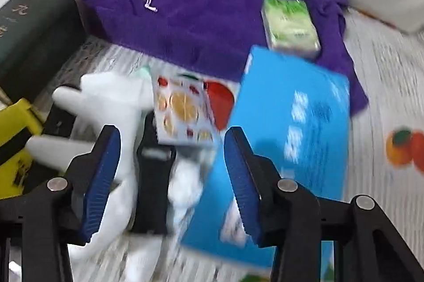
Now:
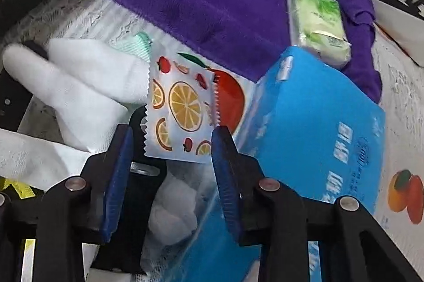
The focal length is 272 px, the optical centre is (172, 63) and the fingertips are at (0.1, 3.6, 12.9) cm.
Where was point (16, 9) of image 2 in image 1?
[52, 66]
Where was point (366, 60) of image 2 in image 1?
[336, 43]
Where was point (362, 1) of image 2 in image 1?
out of view
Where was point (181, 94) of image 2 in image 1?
[179, 100]
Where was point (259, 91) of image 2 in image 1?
[239, 88]
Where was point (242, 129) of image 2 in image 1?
[231, 118]
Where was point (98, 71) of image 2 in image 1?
[119, 91]
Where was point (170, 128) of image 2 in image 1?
[174, 123]
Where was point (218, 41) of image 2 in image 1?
[204, 59]
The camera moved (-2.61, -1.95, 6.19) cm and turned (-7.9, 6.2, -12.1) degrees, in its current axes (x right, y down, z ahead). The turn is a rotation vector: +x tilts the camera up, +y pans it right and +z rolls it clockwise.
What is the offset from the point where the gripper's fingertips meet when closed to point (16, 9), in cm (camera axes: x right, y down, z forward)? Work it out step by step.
In image 1: (52, 66)
Lens distortion: too large to triangulate
Estimated depth ≈ 16.8 cm
Right of the camera ≈ -11.1 cm
Down from the camera ≈ -3.8 cm
From the fingertips = (right, down, depth) - fingertips = (-11.1, -3.8, 16.8) - (0.1, 3.6, 12.9) = (-11.2, -7.4, 3.9) cm
Is that point where the fingertips would close? no
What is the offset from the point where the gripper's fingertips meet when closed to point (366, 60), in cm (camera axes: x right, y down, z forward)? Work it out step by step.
In image 1: (336, 43)
Lens distortion: too large to triangulate
Estimated depth ≈ 19.9 cm
Right of the camera ≈ 17.4 cm
Down from the camera ≈ -0.3 cm
From the fingertips = (right, down, depth) - fingertips = (17.4, -0.3, 19.9) - (0.1, 3.6, 12.9) = (17.3, -3.9, 7.0) cm
Is that point where the fingertips would close? no
